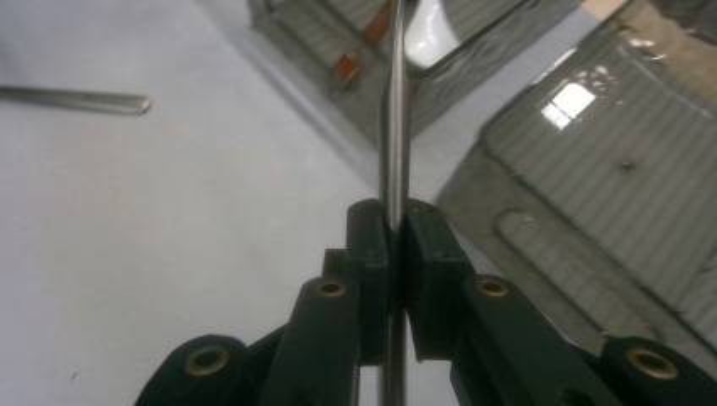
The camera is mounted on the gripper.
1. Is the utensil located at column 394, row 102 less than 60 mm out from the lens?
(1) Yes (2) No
2
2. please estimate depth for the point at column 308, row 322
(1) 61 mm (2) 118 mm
1
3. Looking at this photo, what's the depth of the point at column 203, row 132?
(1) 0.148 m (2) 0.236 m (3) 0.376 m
2
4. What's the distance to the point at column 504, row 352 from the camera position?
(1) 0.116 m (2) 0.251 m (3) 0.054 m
3
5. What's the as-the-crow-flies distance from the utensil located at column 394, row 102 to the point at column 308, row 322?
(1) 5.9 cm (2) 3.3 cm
1
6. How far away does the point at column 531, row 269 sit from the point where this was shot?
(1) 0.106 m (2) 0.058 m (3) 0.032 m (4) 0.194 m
4
